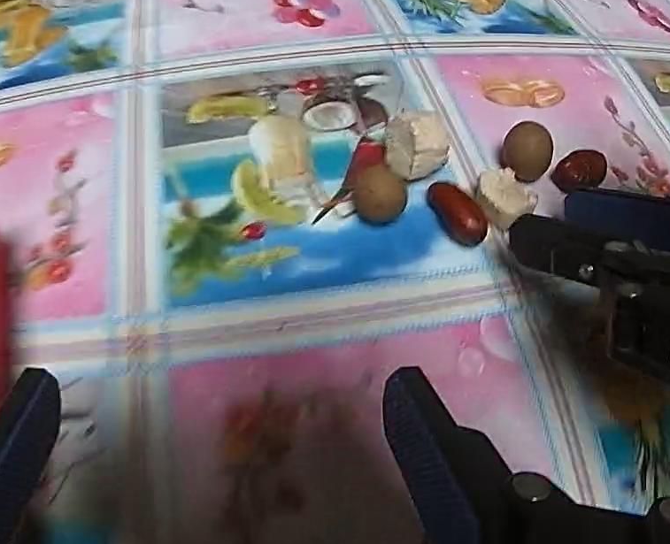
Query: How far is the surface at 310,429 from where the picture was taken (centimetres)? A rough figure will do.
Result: 17
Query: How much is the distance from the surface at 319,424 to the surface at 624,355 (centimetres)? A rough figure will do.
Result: 10
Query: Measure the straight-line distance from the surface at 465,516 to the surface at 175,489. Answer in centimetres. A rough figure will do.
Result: 11
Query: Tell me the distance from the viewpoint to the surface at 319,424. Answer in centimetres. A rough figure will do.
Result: 17
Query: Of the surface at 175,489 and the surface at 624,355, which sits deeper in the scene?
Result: surface at 175,489
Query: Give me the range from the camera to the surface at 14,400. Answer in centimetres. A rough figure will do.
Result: 9
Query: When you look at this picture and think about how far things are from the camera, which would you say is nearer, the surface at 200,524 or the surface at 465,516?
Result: surface at 465,516
